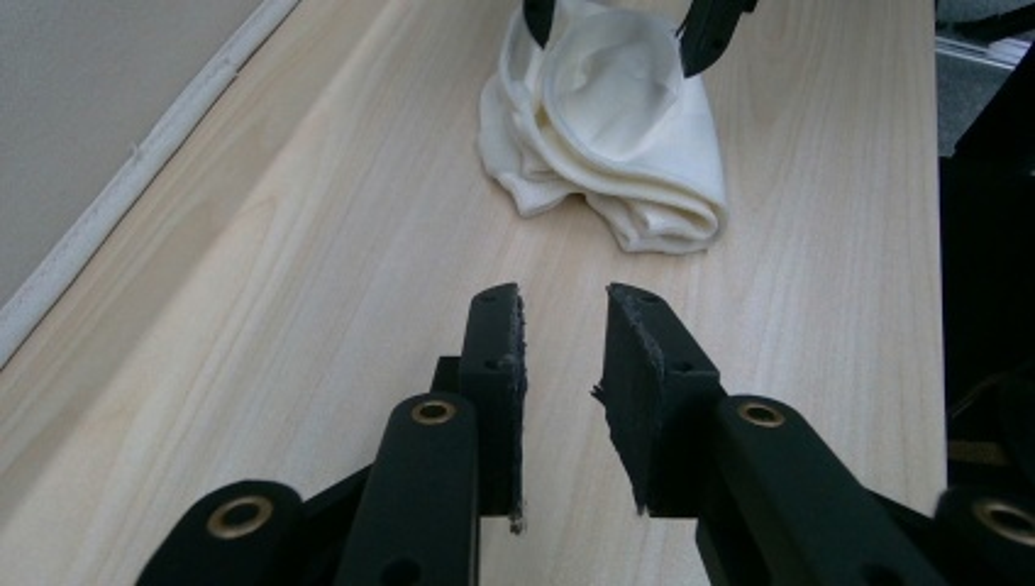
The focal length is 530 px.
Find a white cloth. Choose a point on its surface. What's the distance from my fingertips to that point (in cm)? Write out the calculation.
Where the fingertips would meet: at (562, 328), depth ≈ 11.4 cm
White cloth: at (599, 128), depth ≈ 18.3 cm
Forward = object depth - fingertip depth = 18.3 - 11.4 = 6.9 cm
Right of the fingertips ≈ 1.9 cm
Down from the fingertips ≈ -6.5 cm
Distance = sqrt(forward^2 + right^2 + down^2) = sqrt(6.9^2 + 1.9^2 + (-6.5)^2) = 9.7 cm
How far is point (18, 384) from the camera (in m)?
0.162
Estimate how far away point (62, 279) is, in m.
0.172
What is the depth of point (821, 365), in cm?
17.3
